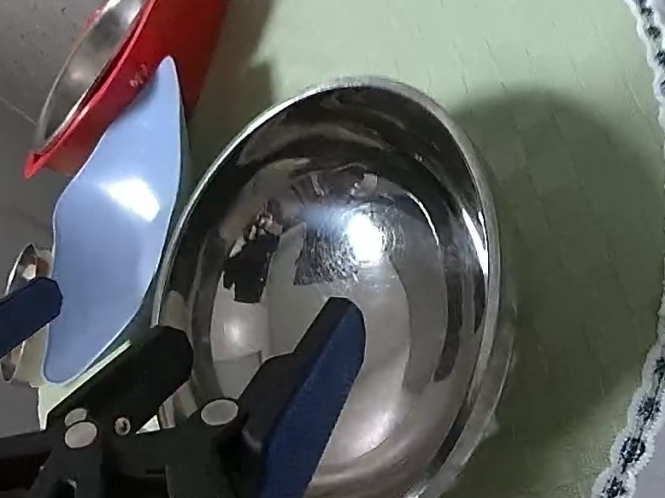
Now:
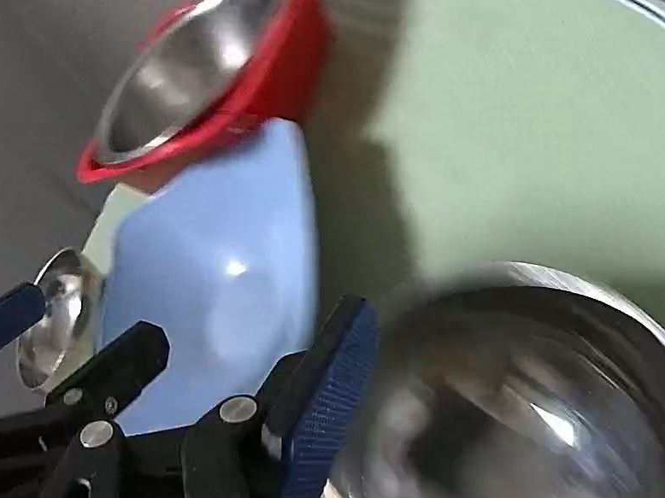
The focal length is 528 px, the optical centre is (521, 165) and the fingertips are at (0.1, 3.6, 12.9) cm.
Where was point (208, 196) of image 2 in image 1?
[118, 152]
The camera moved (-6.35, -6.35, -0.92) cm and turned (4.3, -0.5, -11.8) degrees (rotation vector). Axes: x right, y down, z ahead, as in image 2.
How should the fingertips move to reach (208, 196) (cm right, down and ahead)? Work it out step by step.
Same point in image 1: (118, 152)
Lens distortion: too large to triangulate
Depth by eye ≈ 29.4 cm
Right of the camera ≈ -20.1 cm
Down from the camera ≈ 2.0 cm
Offset = (right, down, depth) − fingertips = (-20.1, 2.0, 29.4) − (0.1, 3.6, 12.9) = (-20.2, -1.6, 16.5) cm
Is that point where the fingertips would close? no
